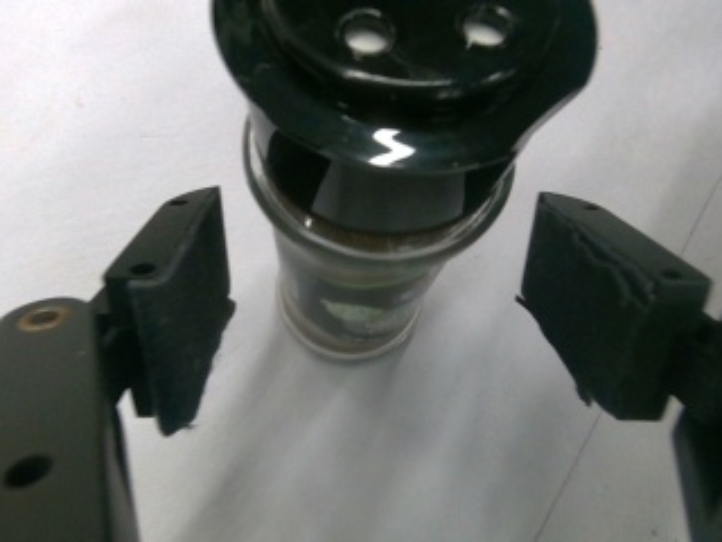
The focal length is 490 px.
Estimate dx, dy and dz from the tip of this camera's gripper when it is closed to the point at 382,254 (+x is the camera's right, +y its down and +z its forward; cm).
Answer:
(0.1, 0.2, -4.3)

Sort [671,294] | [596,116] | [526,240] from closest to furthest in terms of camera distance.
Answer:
[671,294]
[526,240]
[596,116]

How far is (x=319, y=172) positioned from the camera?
0.174ft

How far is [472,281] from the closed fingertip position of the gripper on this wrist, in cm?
5.6

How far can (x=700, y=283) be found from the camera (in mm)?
69

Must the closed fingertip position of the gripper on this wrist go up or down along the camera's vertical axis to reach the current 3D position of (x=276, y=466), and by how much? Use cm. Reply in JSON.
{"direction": "down", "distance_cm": 5.6}

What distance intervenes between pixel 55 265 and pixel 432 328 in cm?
11.5

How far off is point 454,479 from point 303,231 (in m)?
0.095

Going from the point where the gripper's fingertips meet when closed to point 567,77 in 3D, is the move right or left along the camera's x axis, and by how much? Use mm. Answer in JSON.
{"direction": "right", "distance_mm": 21}

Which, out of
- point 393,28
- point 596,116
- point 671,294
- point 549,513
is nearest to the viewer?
point 393,28

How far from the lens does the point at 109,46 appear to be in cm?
17.6

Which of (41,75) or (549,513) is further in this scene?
(41,75)

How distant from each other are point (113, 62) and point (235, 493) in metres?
0.152

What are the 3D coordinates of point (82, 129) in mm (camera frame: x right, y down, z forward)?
(-94, -48, 162)

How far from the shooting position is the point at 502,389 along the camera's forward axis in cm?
14.1

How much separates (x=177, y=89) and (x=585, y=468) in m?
0.177

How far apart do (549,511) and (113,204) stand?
156 mm

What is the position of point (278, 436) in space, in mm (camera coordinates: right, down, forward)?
(-22, 45, 132)

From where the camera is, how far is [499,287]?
0.153 m

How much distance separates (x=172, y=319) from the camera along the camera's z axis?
2.68 inches

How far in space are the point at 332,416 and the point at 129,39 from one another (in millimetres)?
154

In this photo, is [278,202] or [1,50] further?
[1,50]

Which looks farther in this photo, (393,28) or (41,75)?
(41,75)

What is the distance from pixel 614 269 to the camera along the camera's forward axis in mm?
76

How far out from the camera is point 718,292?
0.515 feet

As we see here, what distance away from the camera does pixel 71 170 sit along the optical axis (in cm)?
15.7

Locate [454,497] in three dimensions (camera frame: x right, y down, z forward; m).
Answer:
(0.025, 0.060, 0.129)
